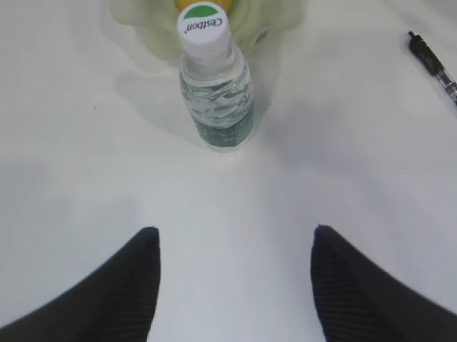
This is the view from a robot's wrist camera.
Tell me the sideways distance I'd have to cover to line up with the bottle seen at x=216, y=93.
left 13 mm
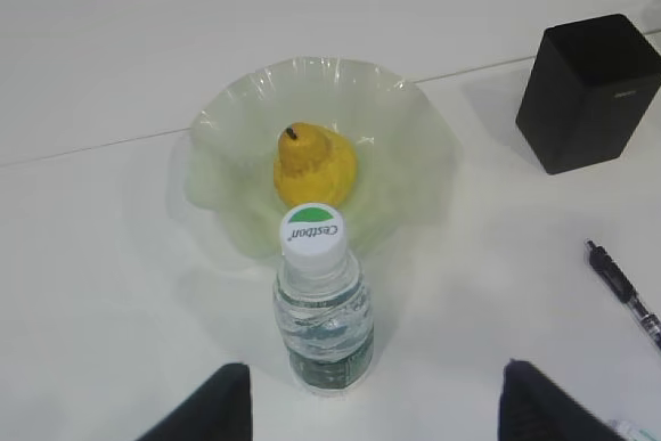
Tell me the sideways distance I'd have to cover to line up with the lumpy yellow pear seen at x=313, y=169.
left 44 mm
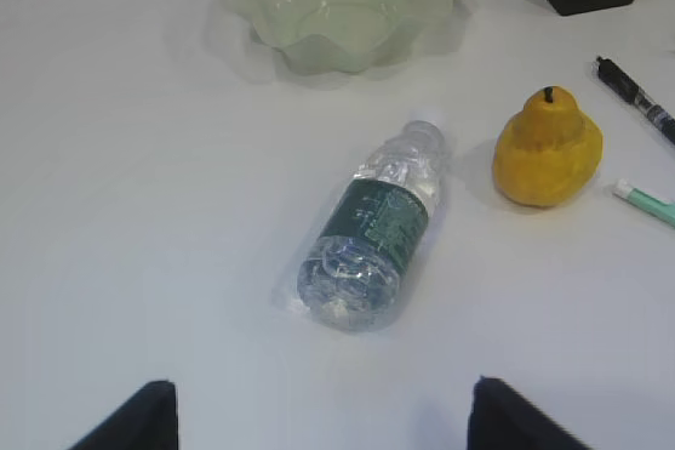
Tell me the sideways distance I'd have to cover to line up with the yellow pear seen at x=547, y=151.
right 148 mm
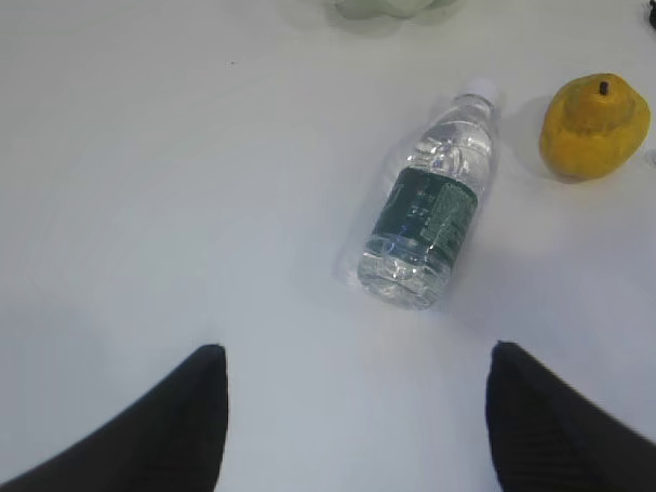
Tell me the sideways distance I'd have to cover to line up with the pear seen at x=594, y=127.
right 159 mm
